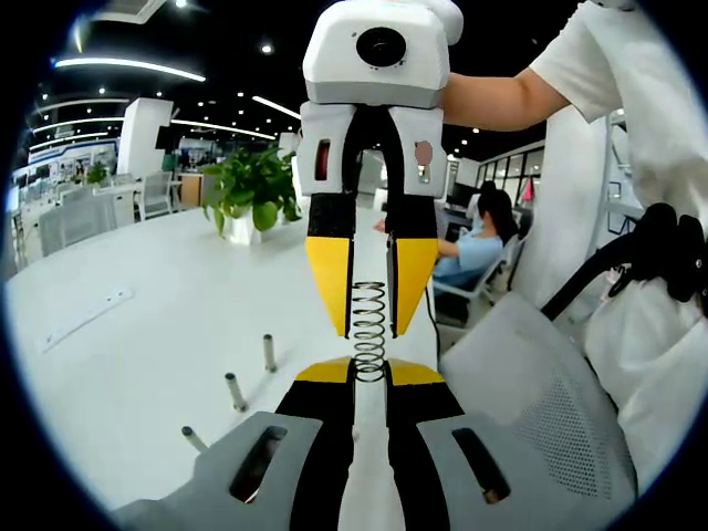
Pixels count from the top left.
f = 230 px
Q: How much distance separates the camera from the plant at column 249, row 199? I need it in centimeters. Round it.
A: I'd estimate 55 centimeters.
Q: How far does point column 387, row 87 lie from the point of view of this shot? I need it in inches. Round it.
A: The camera is 4 inches from point column 387, row 87.
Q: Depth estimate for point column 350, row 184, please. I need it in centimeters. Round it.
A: It's roughly 11 centimeters from the lens.
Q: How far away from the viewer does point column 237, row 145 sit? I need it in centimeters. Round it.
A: About 524 centimeters.
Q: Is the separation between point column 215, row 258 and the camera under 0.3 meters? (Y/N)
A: N
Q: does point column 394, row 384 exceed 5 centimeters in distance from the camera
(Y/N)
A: Y
